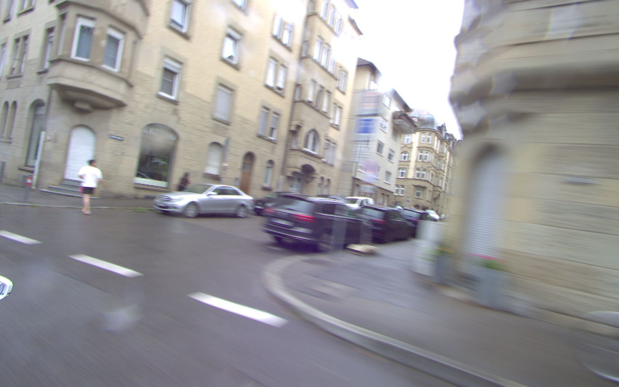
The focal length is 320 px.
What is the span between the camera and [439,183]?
63.5 metres

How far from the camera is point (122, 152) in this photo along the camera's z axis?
14.8 m

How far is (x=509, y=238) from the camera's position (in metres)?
5.31

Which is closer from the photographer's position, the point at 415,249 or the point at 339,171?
the point at 415,249

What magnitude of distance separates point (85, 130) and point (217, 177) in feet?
22.9

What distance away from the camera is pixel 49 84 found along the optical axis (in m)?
14.5

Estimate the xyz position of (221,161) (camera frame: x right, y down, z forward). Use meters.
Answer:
(-5.54, -2.44, 19.75)

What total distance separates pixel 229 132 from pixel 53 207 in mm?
10632

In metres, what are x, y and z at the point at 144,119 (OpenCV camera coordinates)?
(-8.05, -3.86, 15.43)

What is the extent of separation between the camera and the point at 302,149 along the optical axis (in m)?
24.8

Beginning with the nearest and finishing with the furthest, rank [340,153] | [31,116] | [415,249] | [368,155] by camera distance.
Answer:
[368,155]
[415,249]
[31,116]
[340,153]

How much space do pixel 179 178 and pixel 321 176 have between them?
565 inches

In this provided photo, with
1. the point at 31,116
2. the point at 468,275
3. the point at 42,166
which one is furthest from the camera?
the point at 31,116

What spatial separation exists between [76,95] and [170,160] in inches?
231

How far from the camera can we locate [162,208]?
1252 centimetres

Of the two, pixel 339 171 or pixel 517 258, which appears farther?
pixel 339 171

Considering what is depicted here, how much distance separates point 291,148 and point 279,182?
8.99 feet

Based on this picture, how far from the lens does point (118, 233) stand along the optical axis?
8.21m

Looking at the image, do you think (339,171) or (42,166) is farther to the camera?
(339,171)

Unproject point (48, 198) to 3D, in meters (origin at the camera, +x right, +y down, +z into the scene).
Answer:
(-10.38, -0.12, 12.56)

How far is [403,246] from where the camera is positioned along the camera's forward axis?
12779mm

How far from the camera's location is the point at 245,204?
14939mm

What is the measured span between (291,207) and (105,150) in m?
10.6
